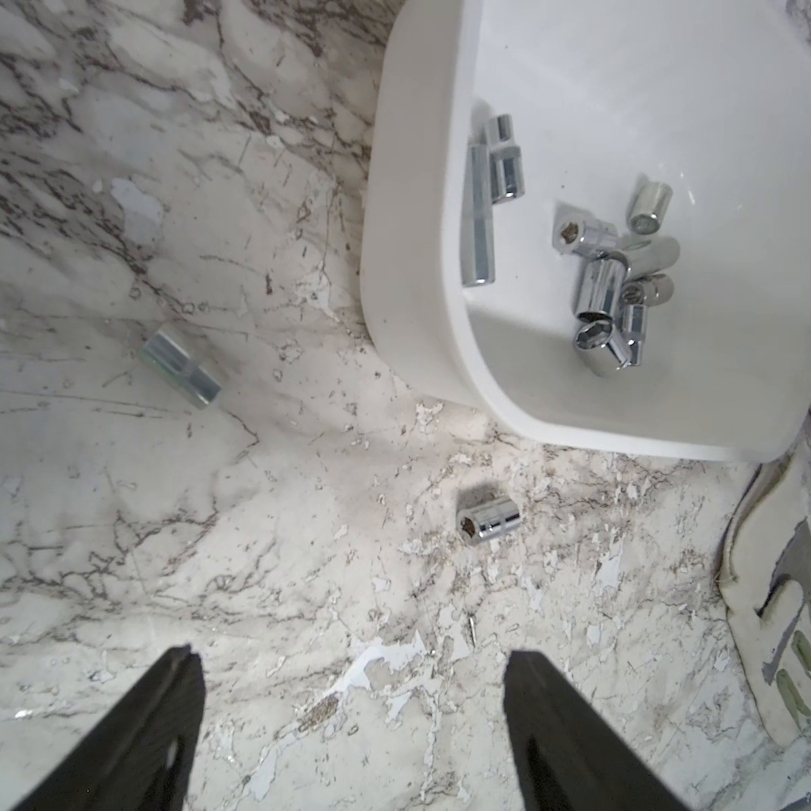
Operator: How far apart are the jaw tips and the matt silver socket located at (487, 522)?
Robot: About 12.3 cm
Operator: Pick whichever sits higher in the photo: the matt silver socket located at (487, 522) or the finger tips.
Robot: The matt silver socket located at (487, 522)
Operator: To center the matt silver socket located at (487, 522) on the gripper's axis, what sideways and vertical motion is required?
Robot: Right: 6.1 cm; down: 4.3 cm
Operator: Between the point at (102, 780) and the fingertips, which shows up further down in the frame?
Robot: The point at (102, 780)
